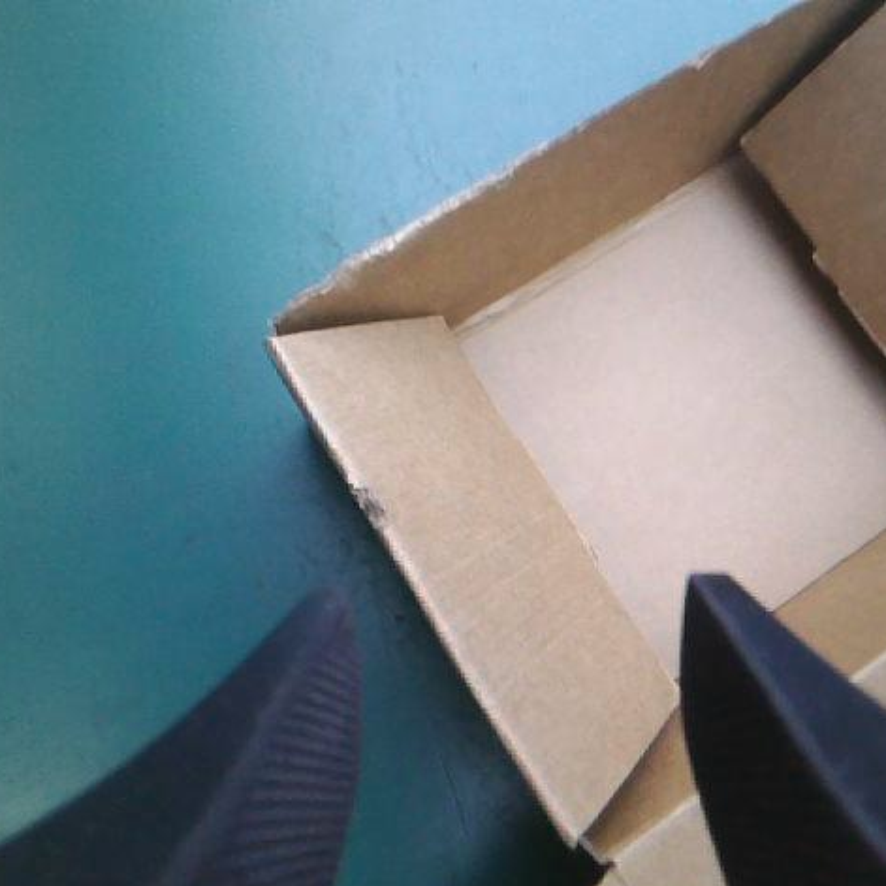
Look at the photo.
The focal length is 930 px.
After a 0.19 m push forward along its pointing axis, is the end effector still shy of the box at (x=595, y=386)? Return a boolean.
true
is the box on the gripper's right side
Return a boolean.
true
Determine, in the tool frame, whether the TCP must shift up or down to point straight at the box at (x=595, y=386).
down
